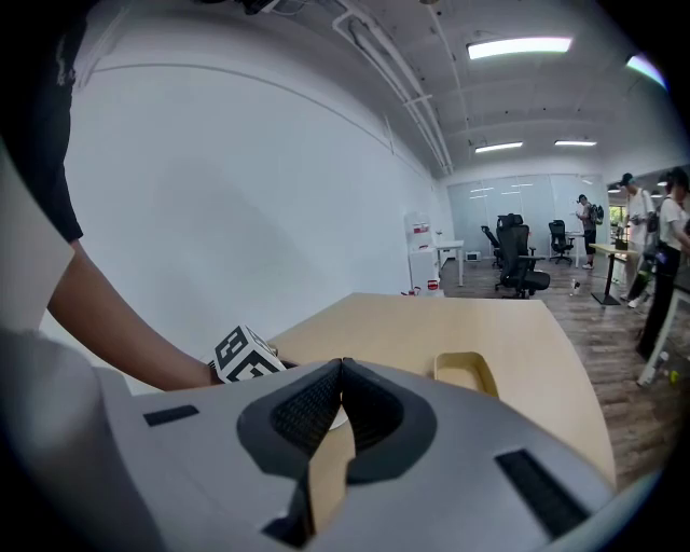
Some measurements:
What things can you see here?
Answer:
I can see a gripper, a wooden table, a shallow tan tray, a person's arm, a white cube with black patterns, office chairs, desks, ceiling lights and several people.
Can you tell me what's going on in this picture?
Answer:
A gripper with dark fingers is held over a light wooden table in a bright office, with a person's arm at the left and other people standing in the background.
Find the distance between the point at (261, 202) and the camera. Give it in mm. Number only.
Answer:
596
Tell me how far into the scene the tan oblong tray at (466, 372) sits, measured from the camera. Give it in mm. Number only.
Answer:
284
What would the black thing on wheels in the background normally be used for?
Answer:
Sitting on
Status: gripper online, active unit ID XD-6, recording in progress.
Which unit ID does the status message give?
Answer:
The active unit ID is XD-6.
I need to know which is nearer the camera, the point at (466, 194) or the point at (402, 412).
Answer:
point at (402, 412)
